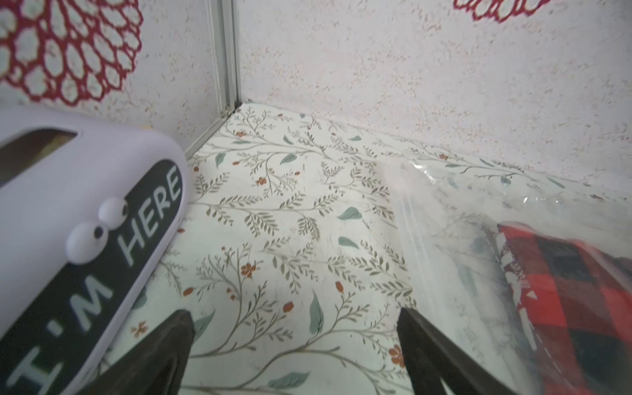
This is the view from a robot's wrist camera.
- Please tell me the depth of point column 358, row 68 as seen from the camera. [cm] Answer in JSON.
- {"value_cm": 36.6}
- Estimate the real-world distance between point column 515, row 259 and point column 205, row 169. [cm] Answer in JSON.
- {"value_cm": 35.0}
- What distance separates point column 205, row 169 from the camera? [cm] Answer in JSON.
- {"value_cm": 27.7}
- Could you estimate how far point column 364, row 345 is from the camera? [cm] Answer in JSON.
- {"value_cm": 16.6}
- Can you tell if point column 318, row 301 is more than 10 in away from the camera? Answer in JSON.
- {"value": false}
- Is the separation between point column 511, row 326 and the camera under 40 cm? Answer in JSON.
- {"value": true}
